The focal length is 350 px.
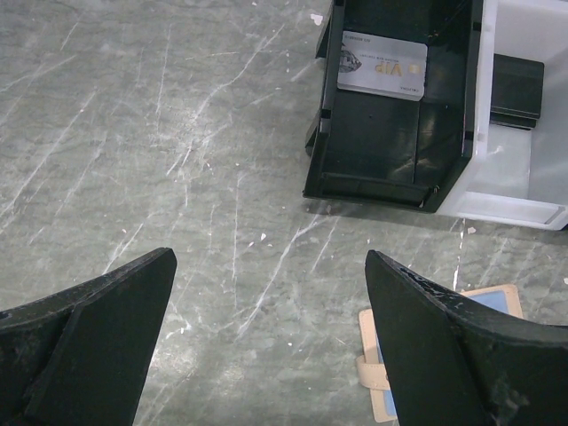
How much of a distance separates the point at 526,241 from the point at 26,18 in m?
0.53

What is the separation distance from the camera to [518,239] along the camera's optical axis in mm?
345

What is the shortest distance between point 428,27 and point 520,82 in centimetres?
11.4

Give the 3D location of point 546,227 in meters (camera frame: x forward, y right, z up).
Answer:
(0.313, 0.240, -0.011)

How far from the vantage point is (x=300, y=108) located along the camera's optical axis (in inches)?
13.25

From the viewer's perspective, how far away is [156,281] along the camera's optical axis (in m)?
0.13

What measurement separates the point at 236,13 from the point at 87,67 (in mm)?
151

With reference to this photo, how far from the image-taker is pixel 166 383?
31.0cm

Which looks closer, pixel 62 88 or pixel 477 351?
pixel 477 351

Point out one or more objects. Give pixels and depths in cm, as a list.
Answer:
- silver-grey card [383,65]: 33.4 cm
- black card [516,86]: 34.1 cm

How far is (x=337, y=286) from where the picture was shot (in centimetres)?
32.7

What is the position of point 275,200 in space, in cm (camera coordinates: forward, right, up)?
(32.8, -0.7, 1.4)

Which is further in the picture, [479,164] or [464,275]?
[464,275]

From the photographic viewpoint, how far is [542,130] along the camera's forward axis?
33.7cm

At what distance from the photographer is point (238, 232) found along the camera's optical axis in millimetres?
324

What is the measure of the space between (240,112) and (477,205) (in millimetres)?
231

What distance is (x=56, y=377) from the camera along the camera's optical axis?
0.08 metres

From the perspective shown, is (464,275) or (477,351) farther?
(464,275)
